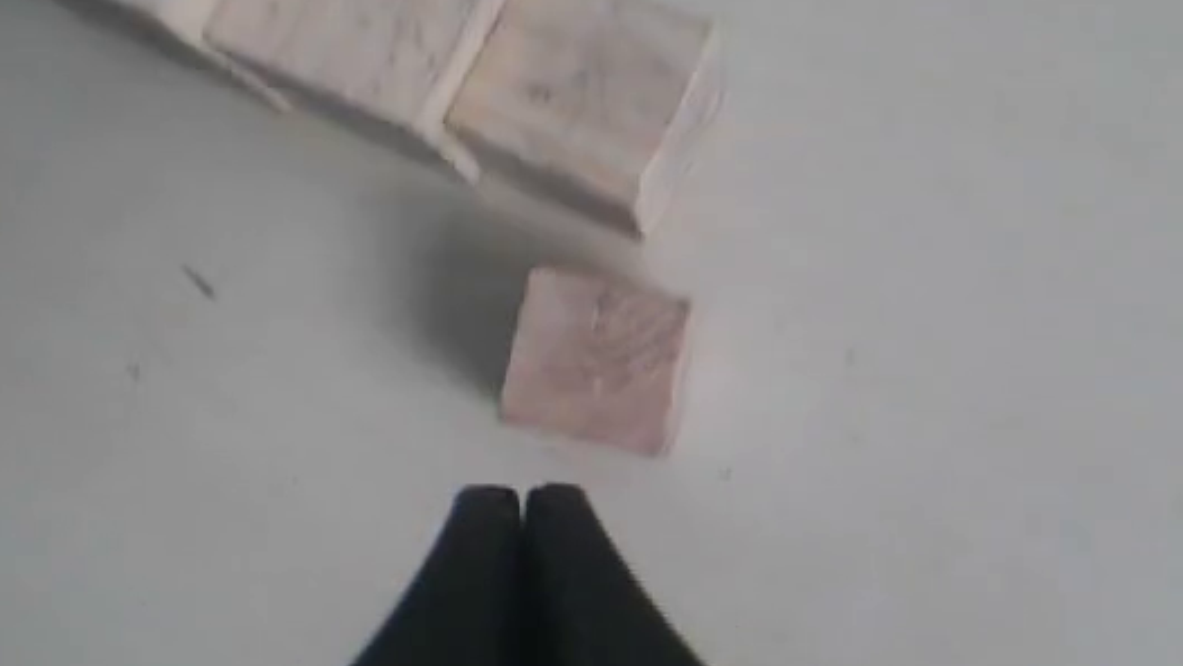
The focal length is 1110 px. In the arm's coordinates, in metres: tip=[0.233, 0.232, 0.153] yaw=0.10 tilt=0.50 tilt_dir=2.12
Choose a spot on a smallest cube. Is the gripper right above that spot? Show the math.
Smallest cube: pixel (597, 358)
Going straight down, the gripper lands at: (643, 467)
Gap right in the image: about -0.011 m
Gap up in the image: about 0.023 m
Image right, in the arm's axes = (cos(yaw), sin(yaw)) = (cos(0.10), sin(0.10)) = (0.995, 0.100)
Image up, in the arm's axes = (-sin(yaw), cos(yaw)) = (-0.100, 0.995)
Move = gap right * image right + gap up * image up = -0.011 * (0.995, 0.100) + 0.023 * (-0.100, 0.995) = (-0.013, 0.022) m
New position = tip + move = (0.233, 0.232) + (-0.013, 0.022) = (0.220, 0.254) m
Length of the move = sqrt((-0.013)^2 + 0.022^2) = 0.026 m
Lined up (within 0.02 m)? 0.026 >= 0.02, so no
